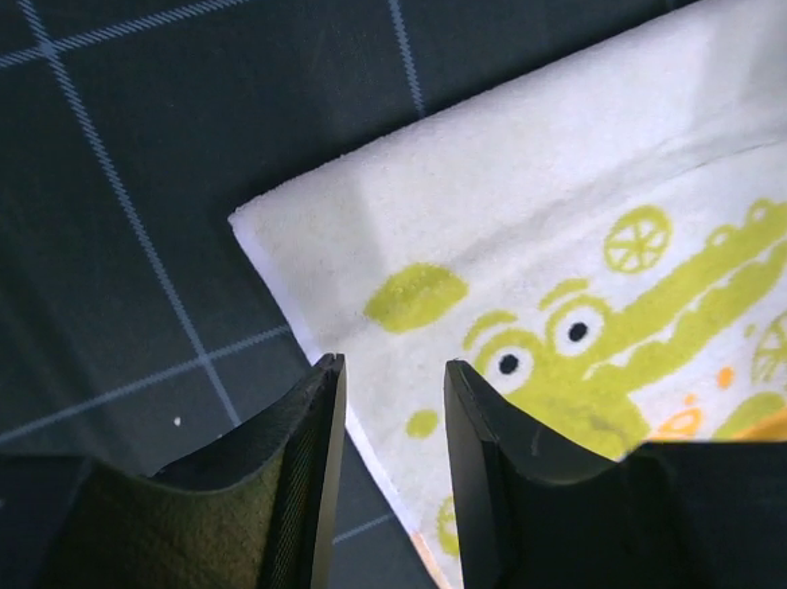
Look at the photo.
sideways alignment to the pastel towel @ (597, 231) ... 0.087 meters right
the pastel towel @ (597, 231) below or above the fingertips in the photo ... above
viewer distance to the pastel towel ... 0.227 meters
